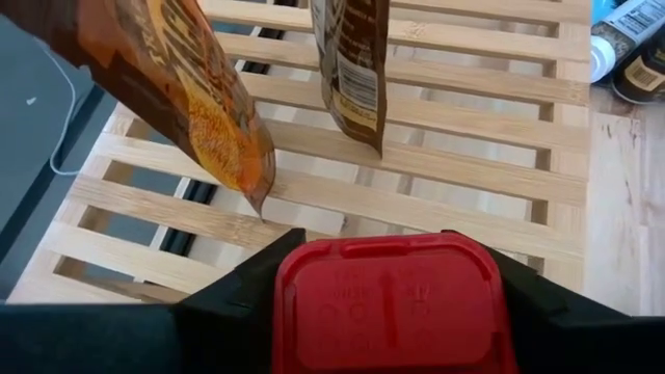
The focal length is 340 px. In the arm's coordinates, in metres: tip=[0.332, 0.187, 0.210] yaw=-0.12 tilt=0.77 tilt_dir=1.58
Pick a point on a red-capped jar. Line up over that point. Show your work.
Red-capped jar: pixel (390, 302)
Where the gripper would land: (371, 273)
Error right in the picture ≈ 0.005 m
Error up in the picture ≈ -0.020 m
Picture right, in the arm's axes = (cos(yaw), sin(yaw)) = (cos(-0.12), sin(-0.12)) = (0.993, -0.120)
Picture up, in the arm's axes = (-sin(yaw), cos(yaw)) = (0.120, 0.993)
Move = error right × picture right + error up × picture up = 0.005 × (0.993, -0.120) + (-0.020) × (0.120, 0.993) = (0.003, -0.020) m
Goal = tip + move = (0.332, 0.187) + (0.003, -0.020) = (0.335, 0.167) m
Distance to move = √(0.003² + (-0.020)²) = 0.02022 m
Lined up already (within 0.02 m)? 0.02022 ≥ 0.02, so no
